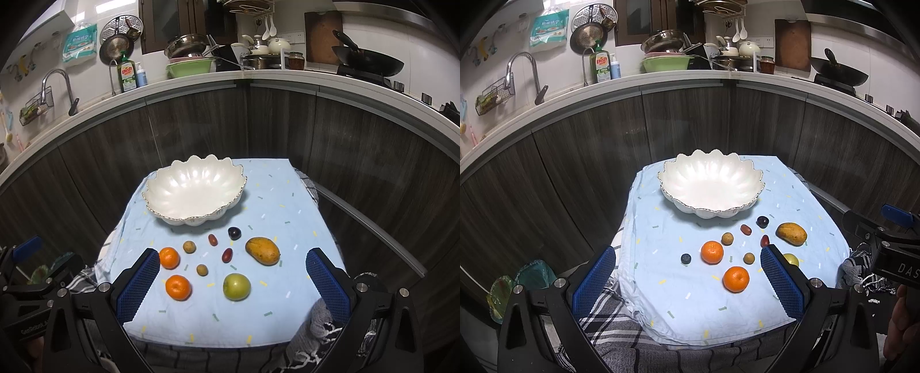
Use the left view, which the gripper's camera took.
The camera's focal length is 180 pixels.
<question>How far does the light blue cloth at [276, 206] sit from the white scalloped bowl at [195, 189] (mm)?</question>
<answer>244 mm.</answer>
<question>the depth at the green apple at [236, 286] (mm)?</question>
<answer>261 mm.</answer>
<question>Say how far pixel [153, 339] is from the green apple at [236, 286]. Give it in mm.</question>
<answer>187 mm.</answer>
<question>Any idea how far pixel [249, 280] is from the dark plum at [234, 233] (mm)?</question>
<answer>112 mm.</answer>
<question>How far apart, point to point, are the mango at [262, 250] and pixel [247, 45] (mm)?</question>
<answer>1325 mm.</answer>
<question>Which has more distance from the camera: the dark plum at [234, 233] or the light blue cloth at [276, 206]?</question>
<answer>The light blue cloth.</answer>
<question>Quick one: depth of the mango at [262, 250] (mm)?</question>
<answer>322 mm.</answer>
